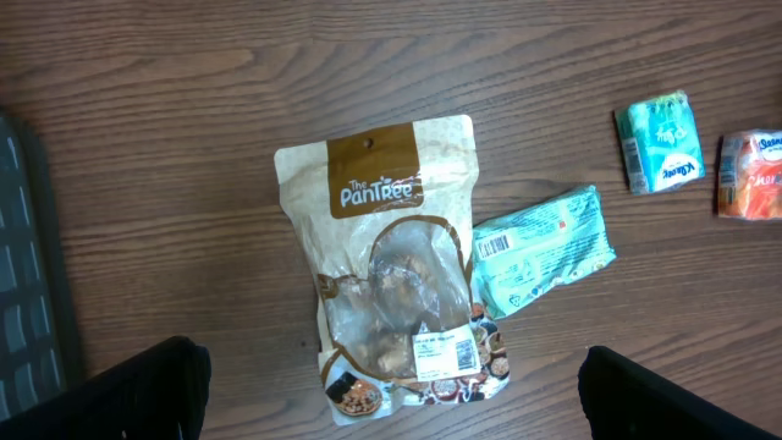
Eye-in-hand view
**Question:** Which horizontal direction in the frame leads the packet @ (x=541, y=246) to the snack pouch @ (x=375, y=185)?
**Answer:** Left

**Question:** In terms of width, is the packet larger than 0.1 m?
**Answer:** Nope

